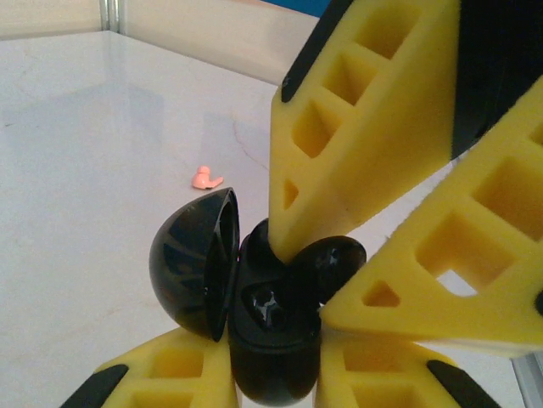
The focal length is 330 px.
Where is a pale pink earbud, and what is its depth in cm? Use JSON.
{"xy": [204, 177], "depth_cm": 30.8}
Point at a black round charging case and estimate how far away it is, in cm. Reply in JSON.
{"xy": [271, 340], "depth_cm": 6.6}
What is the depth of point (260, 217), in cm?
30.0
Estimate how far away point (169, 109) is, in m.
0.445
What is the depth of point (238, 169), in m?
0.358
